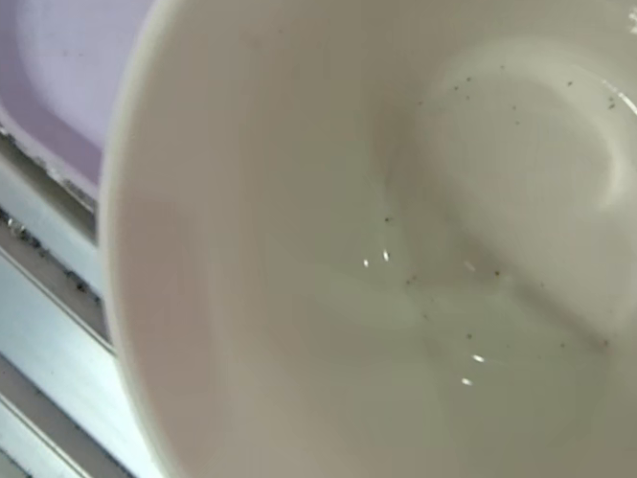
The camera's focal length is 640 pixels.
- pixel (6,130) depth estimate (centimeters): 19.8
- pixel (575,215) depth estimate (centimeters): 11.3
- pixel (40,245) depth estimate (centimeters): 19.8
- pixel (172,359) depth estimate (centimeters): 8.1
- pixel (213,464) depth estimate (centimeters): 7.7
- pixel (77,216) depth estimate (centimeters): 19.3
